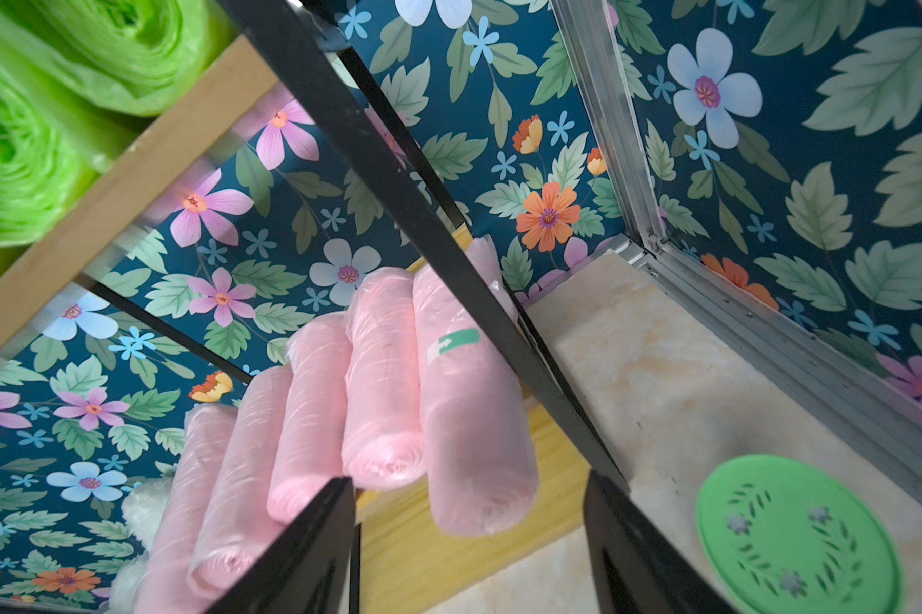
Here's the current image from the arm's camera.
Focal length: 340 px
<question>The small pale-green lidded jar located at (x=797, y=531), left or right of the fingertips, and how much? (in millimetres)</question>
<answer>147 millimetres to the right</answer>
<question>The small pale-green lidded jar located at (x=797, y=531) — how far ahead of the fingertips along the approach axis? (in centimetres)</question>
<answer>3.4 centimetres</answer>
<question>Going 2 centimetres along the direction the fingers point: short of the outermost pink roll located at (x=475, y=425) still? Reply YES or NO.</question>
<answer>YES</answer>
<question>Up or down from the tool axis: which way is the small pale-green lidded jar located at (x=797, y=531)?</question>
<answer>down</answer>
